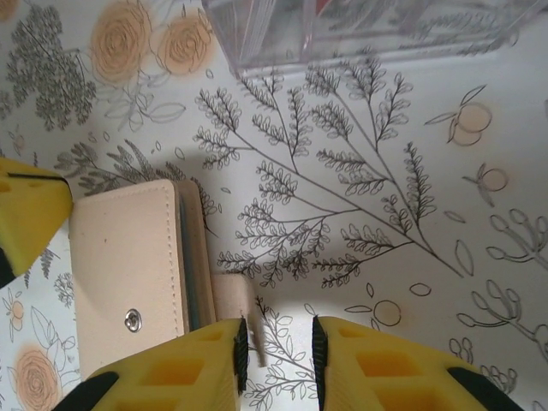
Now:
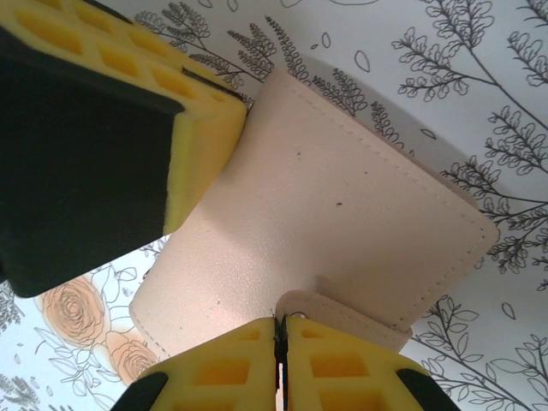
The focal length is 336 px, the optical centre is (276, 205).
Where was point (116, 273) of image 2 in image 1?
[62, 344]
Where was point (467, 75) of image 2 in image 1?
[237, 147]
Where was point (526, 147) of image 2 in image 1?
[282, 185]
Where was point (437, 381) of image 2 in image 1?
[282, 384]
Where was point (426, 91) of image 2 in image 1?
[217, 162]
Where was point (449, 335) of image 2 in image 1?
[279, 340]
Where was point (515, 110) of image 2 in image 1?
[268, 162]
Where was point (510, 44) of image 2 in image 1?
[254, 122]
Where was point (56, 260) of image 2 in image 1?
moved
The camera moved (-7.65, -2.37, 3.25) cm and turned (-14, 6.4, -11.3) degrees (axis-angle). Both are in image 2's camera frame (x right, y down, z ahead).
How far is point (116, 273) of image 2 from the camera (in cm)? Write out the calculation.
Match in image 1: (62, 344)
Lens distortion: small
Corrected for the turn = (62, 344) rotated by (14, -6.4, 11.3) degrees = (3, 215)
Shift in x = 3 - 116 = -113 px
Pixels from centre = 3 - 276 = -273 px
Depth = (focal length · move right - pixels from centre · move ahead) / shift = (336 · (-7.65) - (-273) · 3.25) / (-113) = (-2570.4 - (-887.25)) / (-113) = -1683.15 / (-113) = 14.9 cm
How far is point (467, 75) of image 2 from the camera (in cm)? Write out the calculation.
Match in image 1: (237, 147)
Lens distortion: small
Corrected for the turn = (237, 147) rotated by (14, -6.4, 11.3) degrees = (216, 44)
Shift in x = 216 - 467 = -251 px
Pixels from centre = 216 - 276 = -60 px
Depth = (focal length · move right - pixels from centre · move ahead) / shift = (336 · (-7.65) - (-60) · 3.25) / (-251) = (-2570.4 - (-195)) / (-251) = -2375.4 / (-251) = 9.5 cm
